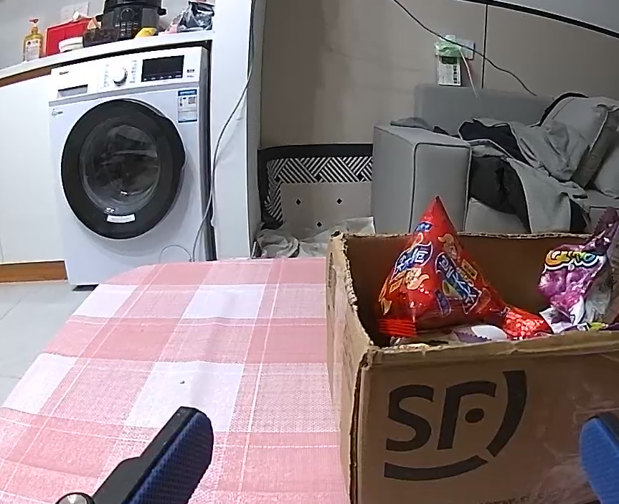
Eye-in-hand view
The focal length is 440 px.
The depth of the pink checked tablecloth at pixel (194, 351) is 1.3 feet.
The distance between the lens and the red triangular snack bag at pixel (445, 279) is 1.0 feet.
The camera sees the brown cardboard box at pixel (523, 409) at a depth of 0.6 feet.
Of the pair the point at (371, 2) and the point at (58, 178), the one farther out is the point at (371, 2).
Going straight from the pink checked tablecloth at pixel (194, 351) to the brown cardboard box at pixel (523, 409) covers 1.0 feet.
